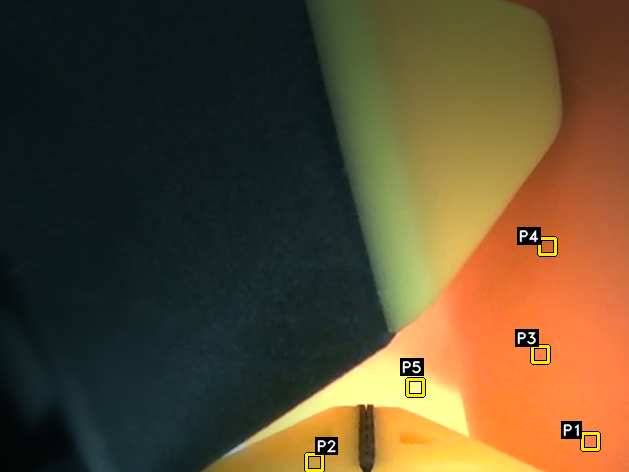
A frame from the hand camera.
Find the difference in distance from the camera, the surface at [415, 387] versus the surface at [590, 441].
26 mm.
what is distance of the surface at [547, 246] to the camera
83 mm.
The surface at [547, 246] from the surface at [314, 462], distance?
46 mm.
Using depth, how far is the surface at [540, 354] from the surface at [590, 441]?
17 mm.
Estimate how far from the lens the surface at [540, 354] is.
92 mm.
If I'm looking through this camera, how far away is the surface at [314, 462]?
72 mm.
